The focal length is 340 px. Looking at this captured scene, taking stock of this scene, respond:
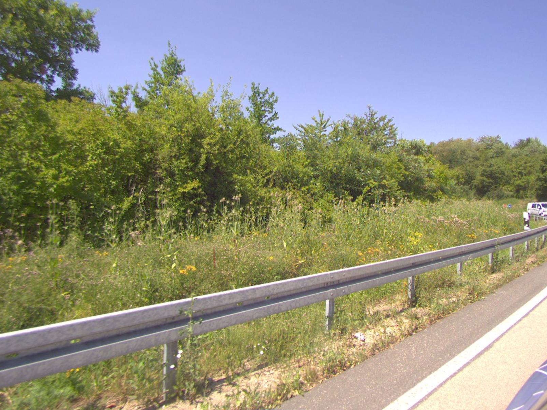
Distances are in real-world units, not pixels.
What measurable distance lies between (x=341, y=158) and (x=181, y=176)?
1018 cm

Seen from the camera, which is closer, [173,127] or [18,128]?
[18,128]

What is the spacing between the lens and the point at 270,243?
23.2ft

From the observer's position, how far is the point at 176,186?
38.0 feet

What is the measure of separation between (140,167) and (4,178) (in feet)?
15.7

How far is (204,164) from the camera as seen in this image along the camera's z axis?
13.4m

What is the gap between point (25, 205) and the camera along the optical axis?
889 cm

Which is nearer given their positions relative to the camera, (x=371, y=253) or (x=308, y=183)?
(x=371, y=253)

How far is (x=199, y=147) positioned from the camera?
12.9 m

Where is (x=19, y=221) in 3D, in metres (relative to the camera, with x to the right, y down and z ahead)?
(-6.87, 0.42, 9.23)

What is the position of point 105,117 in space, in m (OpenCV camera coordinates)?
(-5.59, -2.81, 11.26)

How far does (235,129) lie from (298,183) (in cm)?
464

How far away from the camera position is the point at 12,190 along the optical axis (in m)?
8.75

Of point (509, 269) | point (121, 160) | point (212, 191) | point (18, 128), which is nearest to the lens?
point (509, 269)

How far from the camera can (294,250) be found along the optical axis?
22.0ft

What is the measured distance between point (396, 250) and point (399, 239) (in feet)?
3.81

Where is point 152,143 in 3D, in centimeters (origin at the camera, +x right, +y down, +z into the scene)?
(-401, -197, 1127)

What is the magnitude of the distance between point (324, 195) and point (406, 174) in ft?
28.3

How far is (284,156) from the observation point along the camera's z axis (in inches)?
670

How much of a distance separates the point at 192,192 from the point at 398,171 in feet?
45.7

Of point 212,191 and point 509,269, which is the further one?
point 212,191

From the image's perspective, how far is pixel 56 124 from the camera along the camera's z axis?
366 inches

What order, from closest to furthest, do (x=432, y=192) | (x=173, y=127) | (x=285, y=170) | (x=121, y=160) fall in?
(x=121, y=160)
(x=173, y=127)
(x=285, y=170)
(x=432, y=192)
